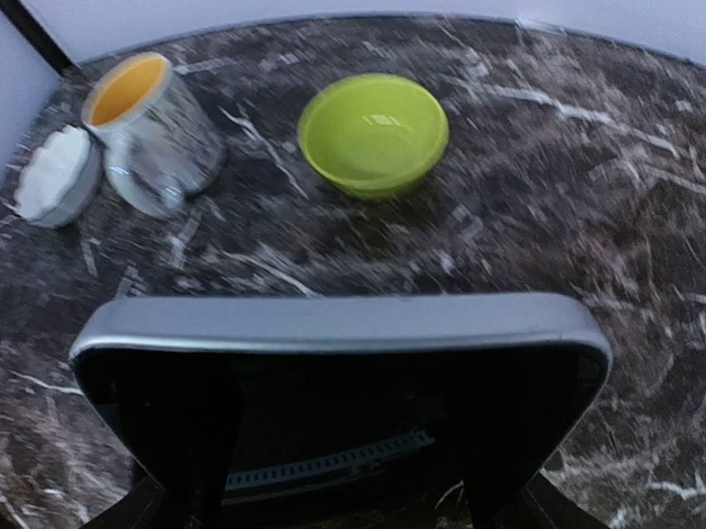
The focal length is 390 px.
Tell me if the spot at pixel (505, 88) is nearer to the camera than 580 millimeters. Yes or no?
yes

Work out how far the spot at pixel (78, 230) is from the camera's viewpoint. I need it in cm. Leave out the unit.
37.0

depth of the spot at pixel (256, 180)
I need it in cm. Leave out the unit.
34.6

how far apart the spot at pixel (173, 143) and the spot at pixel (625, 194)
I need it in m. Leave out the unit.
0.395

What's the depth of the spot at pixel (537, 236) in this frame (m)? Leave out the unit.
0.283

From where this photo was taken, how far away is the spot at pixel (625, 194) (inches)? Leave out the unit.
11.1

